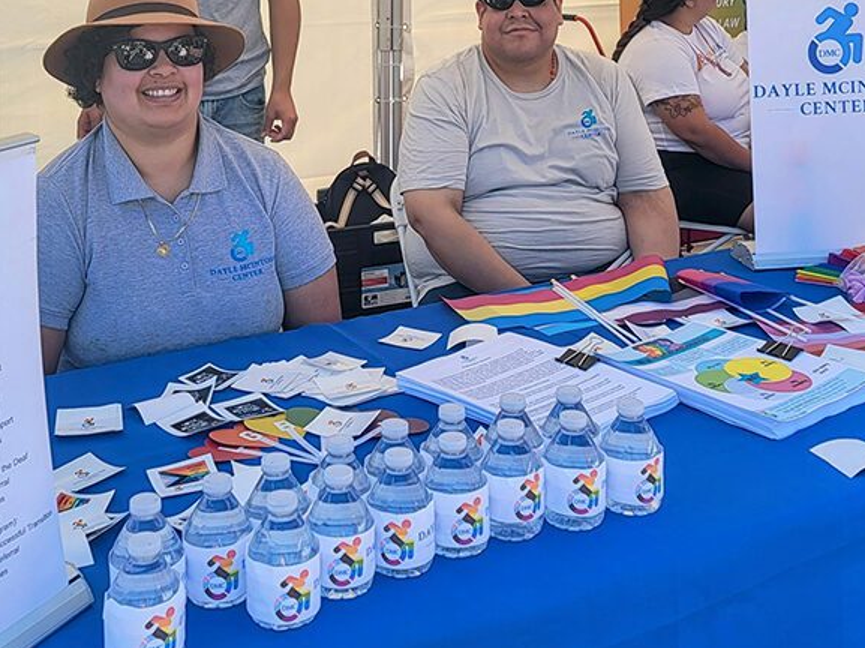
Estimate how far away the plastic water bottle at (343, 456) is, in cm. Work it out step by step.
Edge pixels: (351, 437), (311, 501)
Actual size ≈ 7.5 cm
Size in the image = √((351 − 311)² + (501 − 437)²) = 75 px
Focal length ≈ 1140 px
Distance = focal length × actual size / size in the image = 1140 × 7.5 / 75 = 114.0 cm
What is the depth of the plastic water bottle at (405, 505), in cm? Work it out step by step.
Edge pixels: (393, 447), (410, 578)
Actual size ≈ 12.9 cm
Size in the image = √((410 − 393)² + (578 − 447)²) = 132 px
Distance = focal length × actual size / size in the image = 1140 × 12.9 / 132 = 111.4 cm
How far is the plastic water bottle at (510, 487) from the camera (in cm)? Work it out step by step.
Edge pixels: (507, 418), (521, 541)
Actual size ≈ 12.9 cm
Size in the image = √((521 − 507)² + (541 − 418)²) = 124 px
Distance = focal length × actual size / size in the image = 1140 × 12.9 / 124 = 118.6 cm
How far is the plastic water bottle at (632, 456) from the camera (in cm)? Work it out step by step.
Edge pixels: (626, 398), (639, 516)
Actual size ≈ 12.9 cm
Size in the image = √((639 − 626)² + (516 − 398)²) = 119 px
Distance = focal length × actual size / size in the image = 1140 × 12.9 / 119 = 123.6 cm
